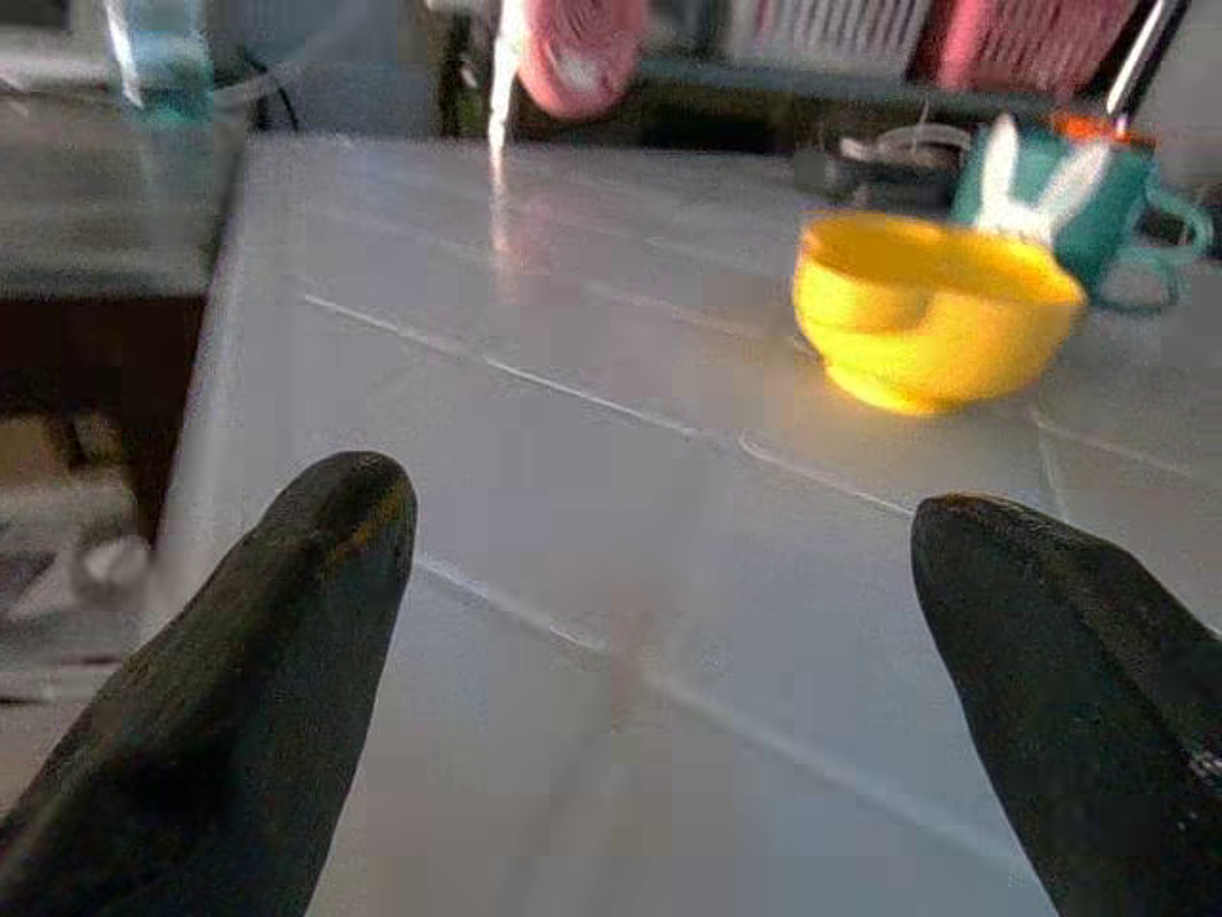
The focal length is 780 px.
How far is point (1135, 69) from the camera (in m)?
0.866
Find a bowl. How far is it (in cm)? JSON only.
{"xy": [927, 316], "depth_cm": 25.6}
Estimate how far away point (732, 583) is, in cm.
19.7
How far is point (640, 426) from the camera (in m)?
0.264
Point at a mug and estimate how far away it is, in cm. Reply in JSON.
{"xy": [1072, 195], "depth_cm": 33.0}
